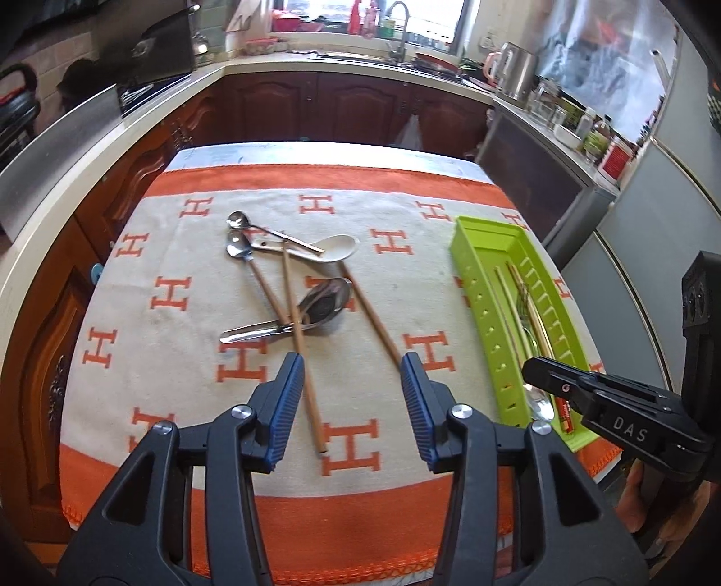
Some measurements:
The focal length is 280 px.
Input: Tell me the distance from the camera to the surface at x=231, y=146. I need it in cm. Tell me briefly.
Output: I'd say 46.3 cm.
Input: How much further from the camera does the surface at x=418, y=84 appear to be than the surface at x=189, y=299 (cm)? Tell me briefly.
Output: The gap is 58.4 cm.
Input: what is distance of the surface at x=285, y=63 to the camera
I need it in cm. Tell me briefly.
Output: Estimated at 72.7 cm.
Input: What depth would a depth sensor at the camera report for the surface at x=504, y=333 (cm)? Tell me briefly.
Output: Estimated at 22.7 cm.
Input: does the surface at x=342, y=57 sit closer to the lens than the surface at x=412, y=336 does
Output: no
